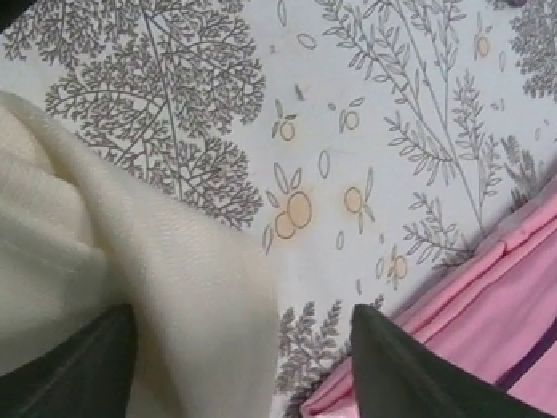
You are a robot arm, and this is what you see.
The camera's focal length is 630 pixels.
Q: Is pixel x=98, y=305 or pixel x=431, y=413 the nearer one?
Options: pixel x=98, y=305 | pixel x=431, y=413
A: pixel x=431, y=413
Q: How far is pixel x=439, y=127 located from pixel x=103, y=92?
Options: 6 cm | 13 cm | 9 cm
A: 13 cm
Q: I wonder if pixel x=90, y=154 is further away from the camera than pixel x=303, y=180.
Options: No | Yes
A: No
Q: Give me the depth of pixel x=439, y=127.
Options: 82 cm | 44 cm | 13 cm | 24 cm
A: 24 cm
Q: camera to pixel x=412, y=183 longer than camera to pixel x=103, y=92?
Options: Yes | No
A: Yes
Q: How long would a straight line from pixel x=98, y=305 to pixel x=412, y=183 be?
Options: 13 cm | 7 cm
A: 13 cm
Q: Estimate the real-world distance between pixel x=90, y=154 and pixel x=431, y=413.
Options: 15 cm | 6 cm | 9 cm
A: 9 cm
